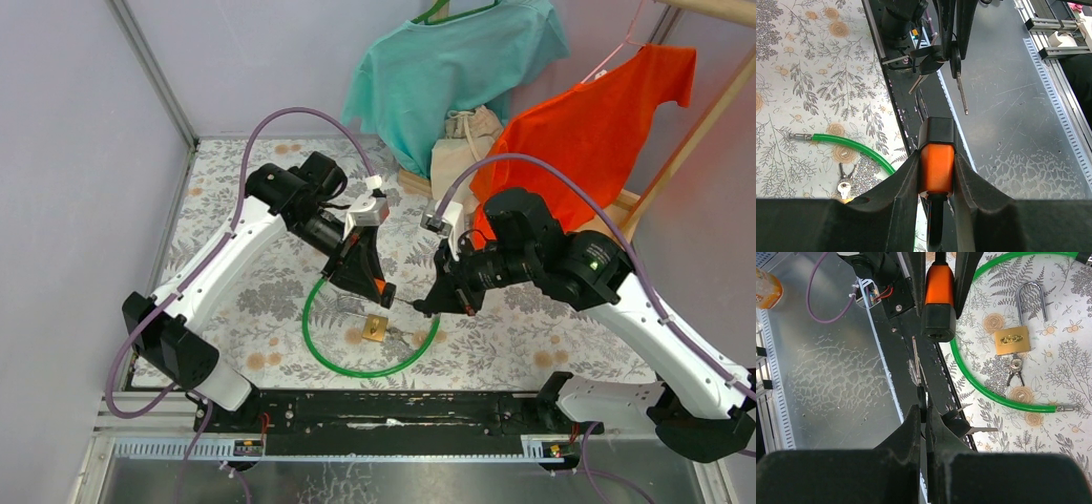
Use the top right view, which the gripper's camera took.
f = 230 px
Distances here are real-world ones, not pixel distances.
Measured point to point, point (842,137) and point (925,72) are 27 cm apart.
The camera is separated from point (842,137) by 40 cm.
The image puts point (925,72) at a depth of 18 cm.
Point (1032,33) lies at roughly 72 cm from the camera.
